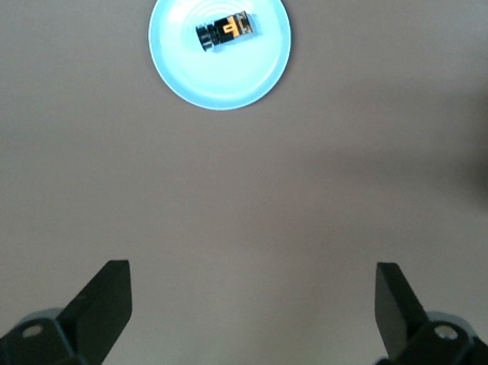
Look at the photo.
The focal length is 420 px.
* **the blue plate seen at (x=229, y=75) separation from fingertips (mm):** 422
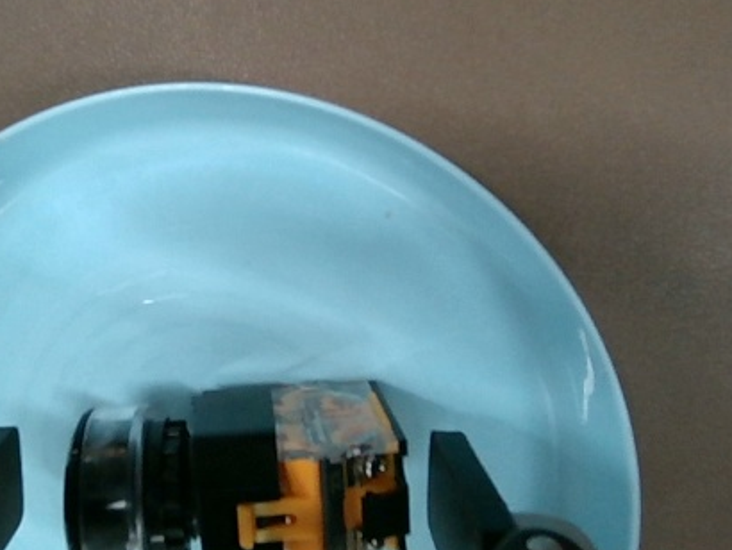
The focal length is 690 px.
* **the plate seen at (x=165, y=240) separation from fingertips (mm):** 57
